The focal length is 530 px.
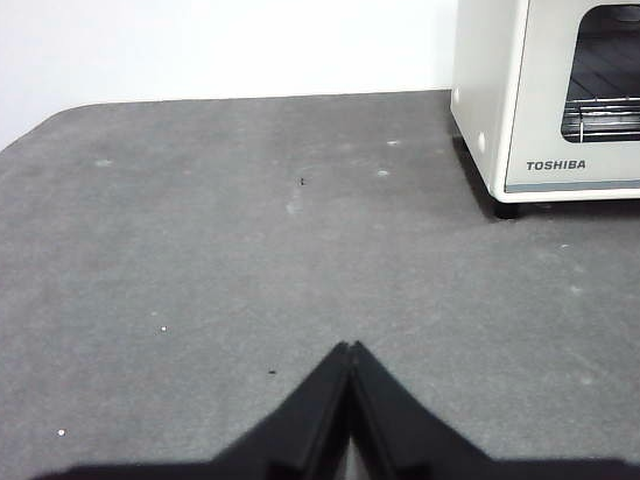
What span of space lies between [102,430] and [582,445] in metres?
0.23

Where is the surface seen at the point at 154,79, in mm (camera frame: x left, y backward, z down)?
(218, -721, -212)

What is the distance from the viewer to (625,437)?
0.779 feet

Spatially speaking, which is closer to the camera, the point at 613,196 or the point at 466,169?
the point at 613,196

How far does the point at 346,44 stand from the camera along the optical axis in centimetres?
68.9

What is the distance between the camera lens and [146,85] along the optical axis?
725 millimetres

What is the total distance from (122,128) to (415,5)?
387 mm

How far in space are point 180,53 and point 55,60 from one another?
0.529 feet

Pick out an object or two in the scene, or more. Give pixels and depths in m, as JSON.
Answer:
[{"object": "bare counter", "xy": [202, 240], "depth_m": 0.415}]

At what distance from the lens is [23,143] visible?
63.0 centimetres

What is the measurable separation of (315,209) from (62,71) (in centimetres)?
46.9

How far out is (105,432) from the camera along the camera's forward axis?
0.27 m

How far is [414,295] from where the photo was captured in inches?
13.35

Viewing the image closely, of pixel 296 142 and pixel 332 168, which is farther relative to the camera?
pixel 296 142

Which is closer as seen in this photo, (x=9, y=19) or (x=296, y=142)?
(x=296, y=142)

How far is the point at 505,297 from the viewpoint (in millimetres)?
330

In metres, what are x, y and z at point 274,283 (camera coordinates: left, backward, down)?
(0.031, -0.360, 0.030)

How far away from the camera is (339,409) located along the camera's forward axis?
10.2 cm
